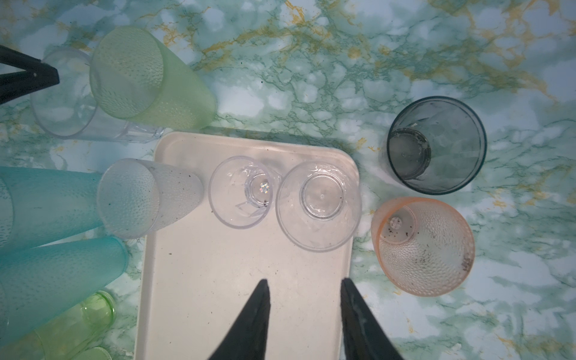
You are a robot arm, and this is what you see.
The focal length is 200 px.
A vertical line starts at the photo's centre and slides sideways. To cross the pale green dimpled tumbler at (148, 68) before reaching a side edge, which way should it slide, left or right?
left
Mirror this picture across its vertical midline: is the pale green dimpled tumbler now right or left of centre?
right
